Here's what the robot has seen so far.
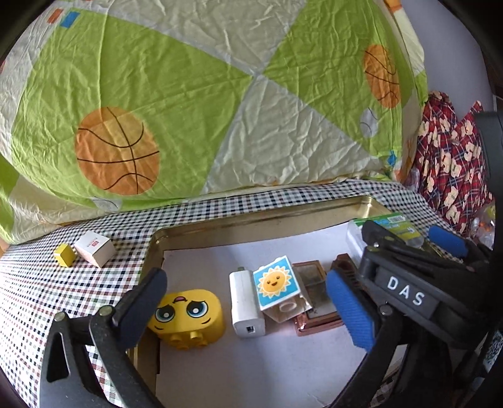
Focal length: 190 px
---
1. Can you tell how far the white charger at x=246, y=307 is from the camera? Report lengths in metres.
About 0.126m.
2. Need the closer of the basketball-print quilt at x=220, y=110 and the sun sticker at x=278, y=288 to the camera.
The sun sticker.
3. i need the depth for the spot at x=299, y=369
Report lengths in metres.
About 0.109m.
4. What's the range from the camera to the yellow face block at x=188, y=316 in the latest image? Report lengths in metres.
About 0.124m.
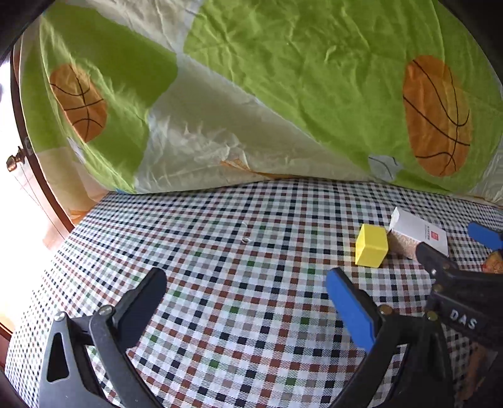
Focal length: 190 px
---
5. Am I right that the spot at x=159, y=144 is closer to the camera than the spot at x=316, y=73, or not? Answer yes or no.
No.
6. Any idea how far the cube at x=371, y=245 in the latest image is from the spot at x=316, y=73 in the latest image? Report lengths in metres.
About 0.169m.
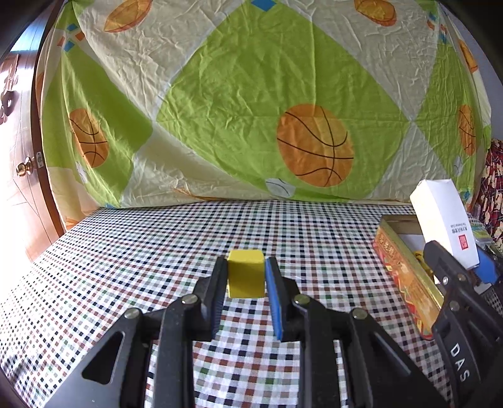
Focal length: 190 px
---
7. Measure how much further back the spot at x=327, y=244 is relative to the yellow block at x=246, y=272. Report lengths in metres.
About 0.157m.
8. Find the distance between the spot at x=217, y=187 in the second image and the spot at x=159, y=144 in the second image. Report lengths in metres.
About 0.106m.
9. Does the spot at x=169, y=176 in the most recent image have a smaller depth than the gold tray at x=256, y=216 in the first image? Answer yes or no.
No.
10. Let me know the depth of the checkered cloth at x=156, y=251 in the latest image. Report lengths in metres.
About 0.280m.
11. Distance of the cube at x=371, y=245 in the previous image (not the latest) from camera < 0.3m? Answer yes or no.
Yes.
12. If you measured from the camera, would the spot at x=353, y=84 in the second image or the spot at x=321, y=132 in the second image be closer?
The spot at x=353, y=84 in the second image.
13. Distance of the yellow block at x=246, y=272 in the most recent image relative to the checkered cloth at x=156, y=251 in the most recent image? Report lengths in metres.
About 0.213m.
